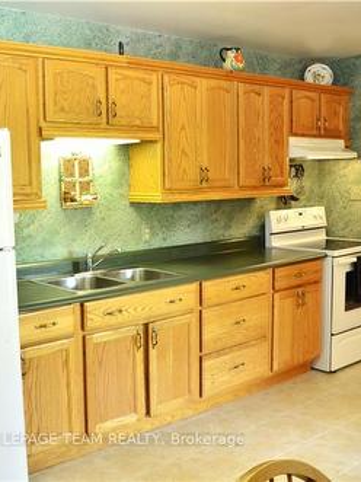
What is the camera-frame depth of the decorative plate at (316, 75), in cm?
469.1
